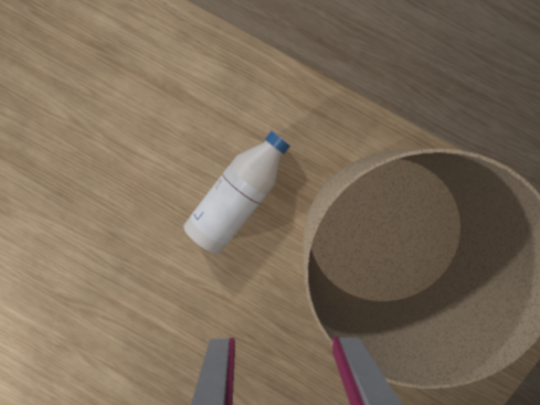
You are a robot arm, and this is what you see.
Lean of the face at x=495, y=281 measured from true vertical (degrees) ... 2
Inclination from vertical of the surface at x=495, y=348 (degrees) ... 0
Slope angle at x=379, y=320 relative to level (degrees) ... 85
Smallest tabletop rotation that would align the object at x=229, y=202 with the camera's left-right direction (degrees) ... 52
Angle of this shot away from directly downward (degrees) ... 9
